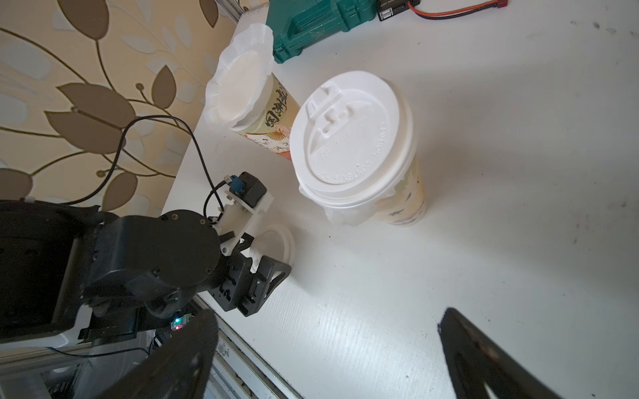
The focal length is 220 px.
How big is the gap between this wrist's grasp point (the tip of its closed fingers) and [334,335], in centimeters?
23.1

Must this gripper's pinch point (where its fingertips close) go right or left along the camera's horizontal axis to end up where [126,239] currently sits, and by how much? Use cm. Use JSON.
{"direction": "left", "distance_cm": 14.6}

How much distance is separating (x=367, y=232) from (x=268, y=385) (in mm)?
252

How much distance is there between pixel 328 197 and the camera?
0.144 meters

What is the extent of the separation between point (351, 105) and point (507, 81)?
0.244 meters

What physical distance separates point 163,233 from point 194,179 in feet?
1.491

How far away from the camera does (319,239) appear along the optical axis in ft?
1.123

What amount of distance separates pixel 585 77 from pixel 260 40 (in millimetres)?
346

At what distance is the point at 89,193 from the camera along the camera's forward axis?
0.569 metres

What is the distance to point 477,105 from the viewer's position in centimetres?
27.8

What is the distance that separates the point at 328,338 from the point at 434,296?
0.472 ft

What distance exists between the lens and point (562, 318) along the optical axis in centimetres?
19.6

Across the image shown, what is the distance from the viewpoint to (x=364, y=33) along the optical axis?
411 mm

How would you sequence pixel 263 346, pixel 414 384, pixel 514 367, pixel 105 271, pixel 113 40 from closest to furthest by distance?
1. pixel 514 367
2. pixel 105 271
3. pixel 414 384
4. pixel 263 346
5. pixel 113 40

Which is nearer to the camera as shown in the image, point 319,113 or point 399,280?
point 319,113

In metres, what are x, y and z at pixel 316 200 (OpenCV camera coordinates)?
(-0.005, 0.003, 0.150)

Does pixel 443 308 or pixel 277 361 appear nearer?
pixel 443 308

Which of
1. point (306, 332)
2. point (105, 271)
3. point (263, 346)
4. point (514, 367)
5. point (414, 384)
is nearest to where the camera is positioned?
point (514, 367)

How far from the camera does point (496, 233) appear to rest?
0.772 feet

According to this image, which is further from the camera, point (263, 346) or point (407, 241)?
point (263, 346)

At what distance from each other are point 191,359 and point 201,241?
0.148 metres

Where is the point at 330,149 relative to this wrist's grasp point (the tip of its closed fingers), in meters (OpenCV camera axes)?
(0.003, -0.080, 0.055)

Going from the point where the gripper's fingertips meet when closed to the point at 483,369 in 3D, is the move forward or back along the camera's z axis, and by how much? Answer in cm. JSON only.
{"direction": "back", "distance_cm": 2.3}

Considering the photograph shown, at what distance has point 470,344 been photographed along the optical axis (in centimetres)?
7.8

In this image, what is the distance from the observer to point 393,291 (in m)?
0.271

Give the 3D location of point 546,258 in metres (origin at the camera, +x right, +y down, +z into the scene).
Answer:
(0.210, 0.056, 0.211)

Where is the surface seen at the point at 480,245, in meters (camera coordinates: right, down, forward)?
(0.166, 0.050, 0.239)
